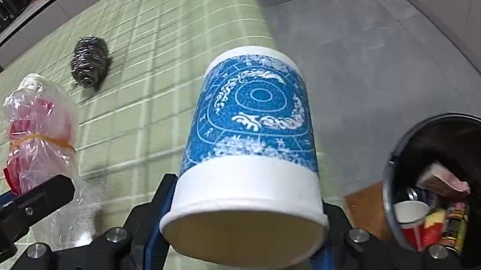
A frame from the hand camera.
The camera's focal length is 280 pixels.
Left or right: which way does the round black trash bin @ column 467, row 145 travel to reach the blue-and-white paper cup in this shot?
Left

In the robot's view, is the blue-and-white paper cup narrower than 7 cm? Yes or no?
Yes

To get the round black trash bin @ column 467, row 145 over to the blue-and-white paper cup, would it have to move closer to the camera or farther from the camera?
Closer

